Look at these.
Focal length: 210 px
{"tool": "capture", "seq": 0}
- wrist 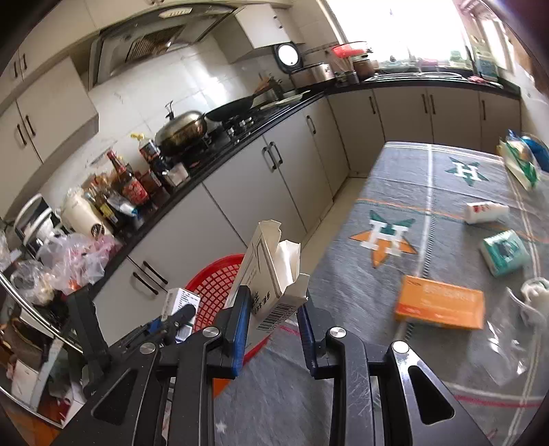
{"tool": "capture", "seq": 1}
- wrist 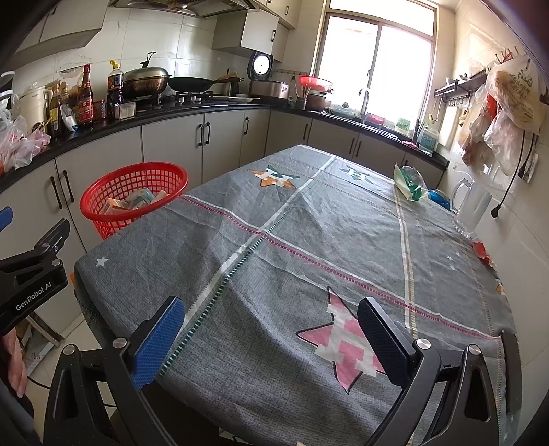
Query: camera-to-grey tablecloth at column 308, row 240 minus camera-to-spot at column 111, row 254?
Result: 8.3 cm
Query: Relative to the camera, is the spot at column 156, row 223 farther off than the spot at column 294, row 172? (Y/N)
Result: N
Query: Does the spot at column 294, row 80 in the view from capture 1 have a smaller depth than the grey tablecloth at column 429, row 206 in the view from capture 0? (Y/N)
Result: N
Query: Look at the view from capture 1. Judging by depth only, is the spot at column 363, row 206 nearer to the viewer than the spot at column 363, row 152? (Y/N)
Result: Y
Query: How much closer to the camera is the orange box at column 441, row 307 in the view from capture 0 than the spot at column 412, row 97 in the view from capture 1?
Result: 115.5 cm
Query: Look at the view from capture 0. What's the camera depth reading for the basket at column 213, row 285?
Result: 39.4 cm
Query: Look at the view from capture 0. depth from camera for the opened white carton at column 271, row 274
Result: 11.0 cm
